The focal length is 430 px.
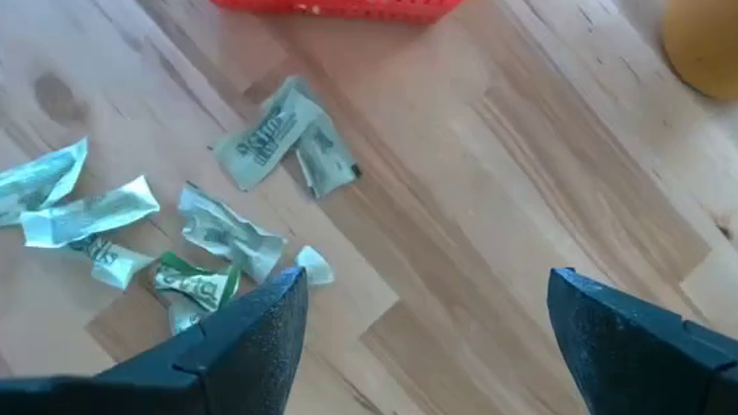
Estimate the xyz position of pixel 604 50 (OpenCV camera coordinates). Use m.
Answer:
(0.146, -0.098, 0.257)

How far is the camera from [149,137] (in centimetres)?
23.7

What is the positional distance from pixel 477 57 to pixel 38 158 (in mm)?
246

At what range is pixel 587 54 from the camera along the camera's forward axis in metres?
0.256

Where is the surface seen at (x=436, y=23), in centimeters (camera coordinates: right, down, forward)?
(4.0, -10.9, 25.2)

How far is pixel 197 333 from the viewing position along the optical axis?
0.072 metres

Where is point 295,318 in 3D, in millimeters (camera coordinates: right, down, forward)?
(-16, 25, 96)

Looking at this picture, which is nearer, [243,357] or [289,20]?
[243,357]

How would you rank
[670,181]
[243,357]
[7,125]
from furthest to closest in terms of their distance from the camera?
[670,181] > [7,125] > [243,357]

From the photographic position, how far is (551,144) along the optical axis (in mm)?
251

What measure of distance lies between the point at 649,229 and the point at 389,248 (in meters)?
0.162

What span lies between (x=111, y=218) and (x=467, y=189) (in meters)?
0.187

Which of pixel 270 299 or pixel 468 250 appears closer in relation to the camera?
pixel 270 299

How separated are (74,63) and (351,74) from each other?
0.147m

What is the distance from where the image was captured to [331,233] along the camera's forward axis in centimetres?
24.0

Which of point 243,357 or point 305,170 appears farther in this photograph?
point 305,170

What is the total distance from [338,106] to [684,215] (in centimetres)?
22.4

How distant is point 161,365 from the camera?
0.062 m

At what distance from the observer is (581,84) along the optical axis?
25.5 cm

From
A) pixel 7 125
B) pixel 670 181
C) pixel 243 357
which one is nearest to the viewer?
pixel 243 357

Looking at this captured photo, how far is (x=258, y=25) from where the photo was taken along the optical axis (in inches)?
9.63

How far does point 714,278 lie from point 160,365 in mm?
314

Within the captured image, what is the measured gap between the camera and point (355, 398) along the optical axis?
0.236m
